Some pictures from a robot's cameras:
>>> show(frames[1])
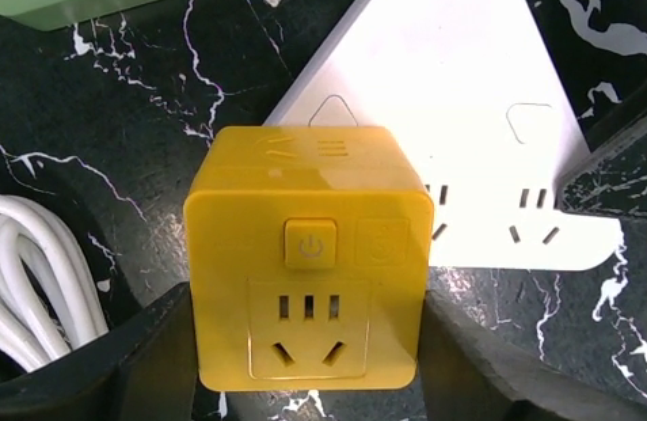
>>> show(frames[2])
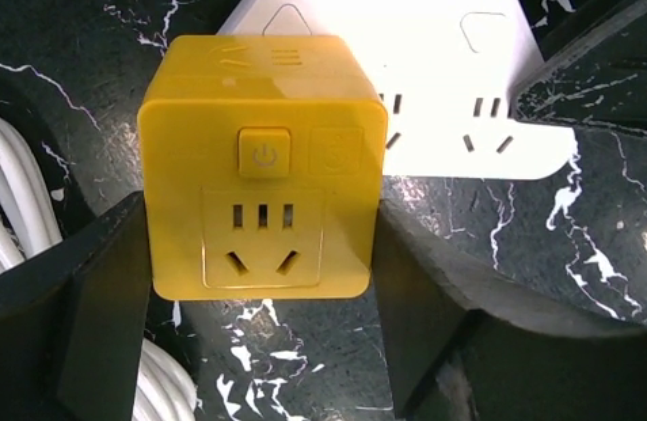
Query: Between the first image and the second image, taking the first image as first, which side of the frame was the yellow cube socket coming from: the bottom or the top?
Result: the bottom
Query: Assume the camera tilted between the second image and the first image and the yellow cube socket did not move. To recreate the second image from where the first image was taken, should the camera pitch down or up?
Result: down
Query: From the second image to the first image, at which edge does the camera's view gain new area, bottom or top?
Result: top
